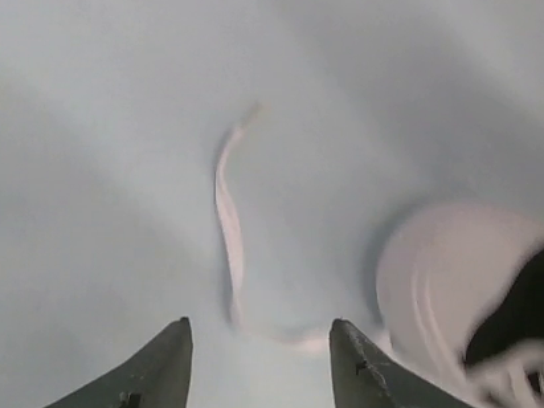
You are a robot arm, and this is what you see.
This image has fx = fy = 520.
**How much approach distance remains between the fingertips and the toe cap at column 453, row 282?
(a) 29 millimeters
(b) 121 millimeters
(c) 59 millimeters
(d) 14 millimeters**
(c)

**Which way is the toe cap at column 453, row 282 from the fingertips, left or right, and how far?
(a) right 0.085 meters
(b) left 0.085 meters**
(a)

